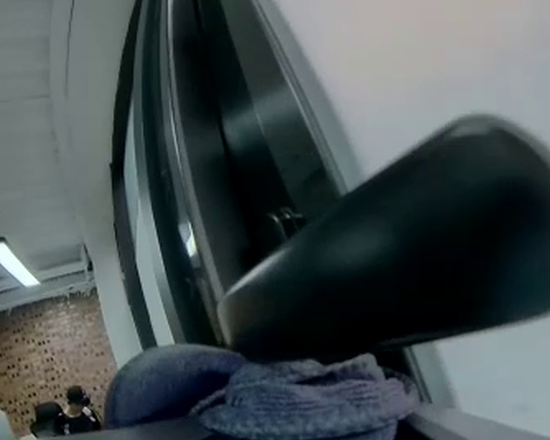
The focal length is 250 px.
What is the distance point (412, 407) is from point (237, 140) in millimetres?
175

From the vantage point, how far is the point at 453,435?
4.3 cm

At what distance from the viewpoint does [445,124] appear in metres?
0.082

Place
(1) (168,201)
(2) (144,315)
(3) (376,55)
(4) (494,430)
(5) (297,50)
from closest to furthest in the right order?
(4) (494,430) → (3) (376,55) → (5) (297,50) → (1) (168,201) → (2) (144,315)

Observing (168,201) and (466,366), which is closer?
(466,366)

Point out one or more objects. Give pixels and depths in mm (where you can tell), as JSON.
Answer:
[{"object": "black lever handle", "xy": [420, 251]}, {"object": "bunched dark blue cloth", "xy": [308, 439], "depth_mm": 54}]

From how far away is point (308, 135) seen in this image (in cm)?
12.8

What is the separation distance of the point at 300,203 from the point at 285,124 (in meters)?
0.046

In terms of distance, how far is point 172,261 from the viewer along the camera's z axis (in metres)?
0.181

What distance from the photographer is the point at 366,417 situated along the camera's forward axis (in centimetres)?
5.4

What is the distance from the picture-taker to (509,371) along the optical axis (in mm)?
56

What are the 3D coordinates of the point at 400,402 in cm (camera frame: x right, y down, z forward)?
(3.8, 5.8, 5.8)

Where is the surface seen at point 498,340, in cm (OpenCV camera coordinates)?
(8.3, 4.3, 6.2)

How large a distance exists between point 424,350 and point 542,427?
6.4 cm

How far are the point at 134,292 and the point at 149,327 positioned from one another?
0.798ft

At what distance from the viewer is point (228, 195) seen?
0.167 m

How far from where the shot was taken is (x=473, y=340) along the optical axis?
2.75 inches

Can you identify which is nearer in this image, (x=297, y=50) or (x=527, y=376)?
(x=527, y=376)
